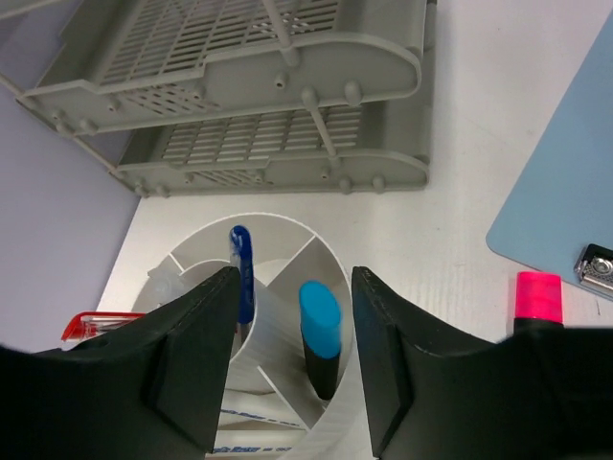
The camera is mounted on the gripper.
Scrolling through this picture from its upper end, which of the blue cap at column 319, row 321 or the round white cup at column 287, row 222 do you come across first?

The round white cup.

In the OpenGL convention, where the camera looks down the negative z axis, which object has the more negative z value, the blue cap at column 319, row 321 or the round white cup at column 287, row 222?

The round white cup.

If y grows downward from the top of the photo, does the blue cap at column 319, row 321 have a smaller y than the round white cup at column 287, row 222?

No.

